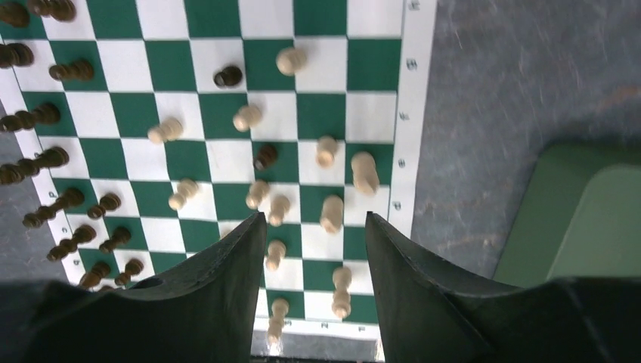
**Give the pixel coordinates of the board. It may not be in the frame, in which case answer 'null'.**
(219,162)

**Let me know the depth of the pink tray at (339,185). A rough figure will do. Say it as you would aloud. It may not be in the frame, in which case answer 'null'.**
null

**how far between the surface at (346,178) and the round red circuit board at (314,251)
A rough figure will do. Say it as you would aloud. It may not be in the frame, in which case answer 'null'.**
null

